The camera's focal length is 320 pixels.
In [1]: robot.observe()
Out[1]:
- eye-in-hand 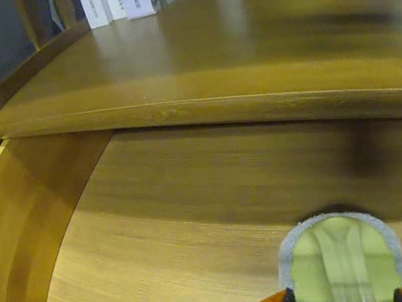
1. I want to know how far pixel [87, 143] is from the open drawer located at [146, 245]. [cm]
13.8 centimeters
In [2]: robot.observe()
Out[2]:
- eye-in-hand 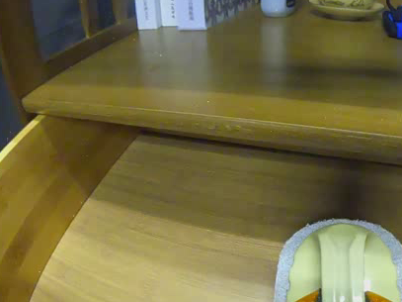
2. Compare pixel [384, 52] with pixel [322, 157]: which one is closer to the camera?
pixel [384, 52]
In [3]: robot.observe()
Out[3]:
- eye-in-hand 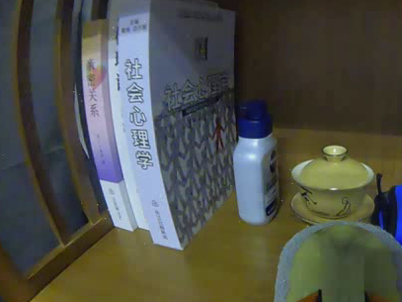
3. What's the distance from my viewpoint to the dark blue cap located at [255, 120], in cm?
29.6 centimeters
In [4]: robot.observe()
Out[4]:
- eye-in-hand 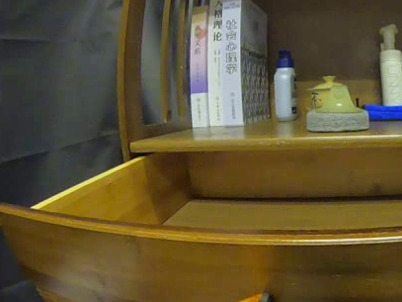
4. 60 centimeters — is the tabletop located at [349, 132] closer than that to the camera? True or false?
true
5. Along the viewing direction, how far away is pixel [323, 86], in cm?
51.5 centimeters
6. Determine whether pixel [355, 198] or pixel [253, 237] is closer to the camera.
pixel [253, 237]
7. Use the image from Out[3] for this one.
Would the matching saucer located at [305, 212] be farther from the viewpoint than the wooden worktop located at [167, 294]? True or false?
true
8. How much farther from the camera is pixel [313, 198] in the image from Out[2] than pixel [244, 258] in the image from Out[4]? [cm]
9.7 centimeters
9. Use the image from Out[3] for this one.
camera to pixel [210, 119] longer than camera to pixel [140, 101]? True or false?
true
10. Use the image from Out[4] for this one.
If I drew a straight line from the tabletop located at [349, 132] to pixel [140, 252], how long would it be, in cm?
26.4 centimeters
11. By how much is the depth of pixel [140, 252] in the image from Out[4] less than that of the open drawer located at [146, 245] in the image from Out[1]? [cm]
5.6 centimeters
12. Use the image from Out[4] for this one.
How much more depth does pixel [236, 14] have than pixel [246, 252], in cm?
34.1 centimeters
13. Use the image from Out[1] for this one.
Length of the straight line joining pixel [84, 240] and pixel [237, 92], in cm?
20.9 centimeters
